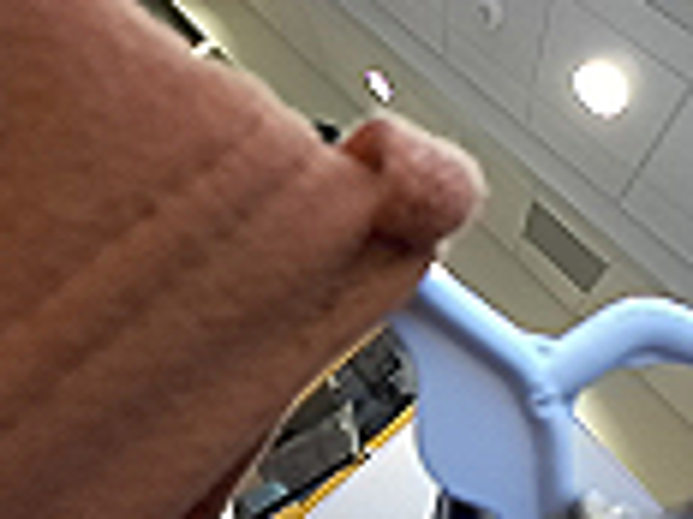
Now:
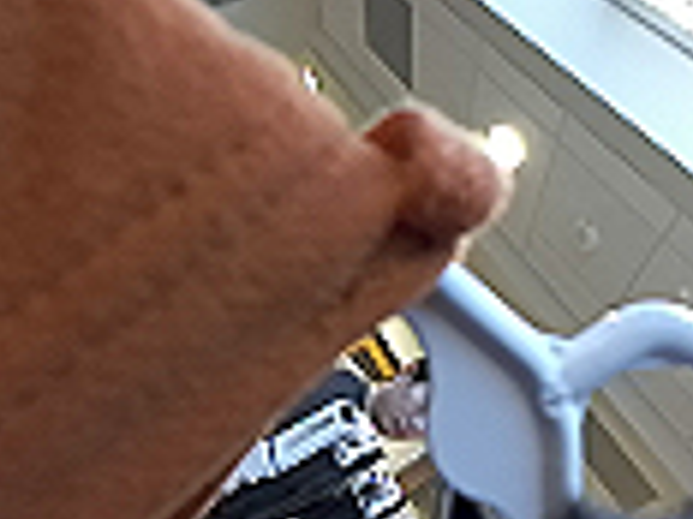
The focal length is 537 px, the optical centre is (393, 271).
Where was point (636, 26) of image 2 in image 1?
out of view
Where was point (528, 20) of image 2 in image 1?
out of view
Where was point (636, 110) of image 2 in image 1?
out of view
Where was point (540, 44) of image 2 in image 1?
out of view
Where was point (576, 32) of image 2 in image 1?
out of view
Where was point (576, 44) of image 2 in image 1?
out of view
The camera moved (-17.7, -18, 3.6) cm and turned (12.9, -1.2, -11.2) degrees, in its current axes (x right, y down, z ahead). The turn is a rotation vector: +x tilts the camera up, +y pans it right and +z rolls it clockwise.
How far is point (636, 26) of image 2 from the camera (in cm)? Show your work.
Same point in image 1: out of view, so can't triangulate
Depth ≈ 197.2 cm
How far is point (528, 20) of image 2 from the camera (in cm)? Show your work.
Same point in image 1: out of view, so can't triangulate
Depth ≈ 202.7 cm
